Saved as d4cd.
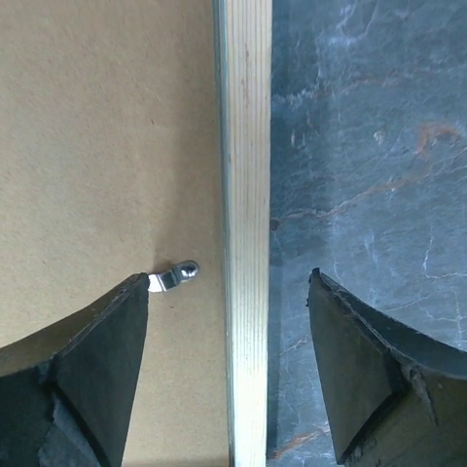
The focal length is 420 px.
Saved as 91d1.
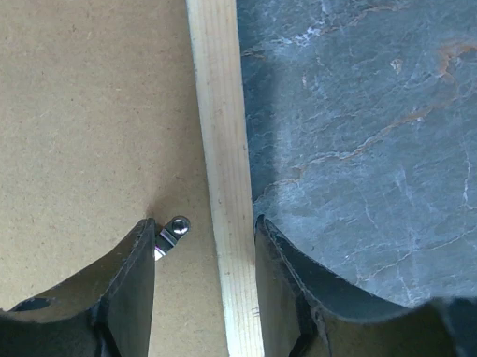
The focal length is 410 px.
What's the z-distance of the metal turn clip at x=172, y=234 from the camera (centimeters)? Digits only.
15.5

